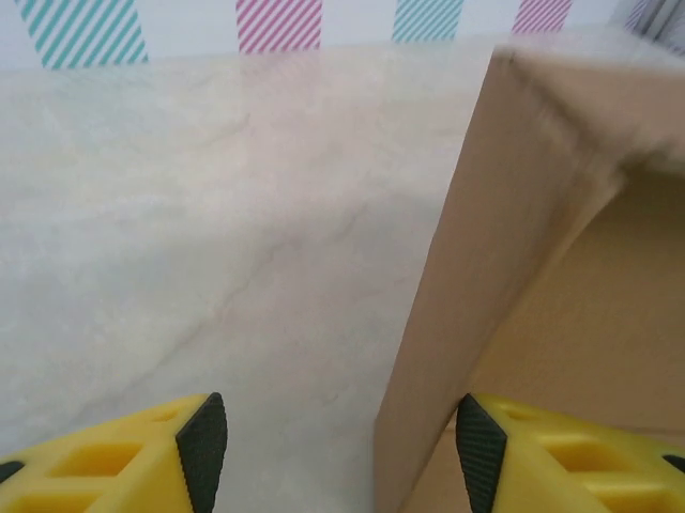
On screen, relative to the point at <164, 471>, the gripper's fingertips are higher.
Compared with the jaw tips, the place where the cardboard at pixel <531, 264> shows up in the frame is higher.
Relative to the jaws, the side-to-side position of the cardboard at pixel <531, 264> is 3.0 centimeters right.
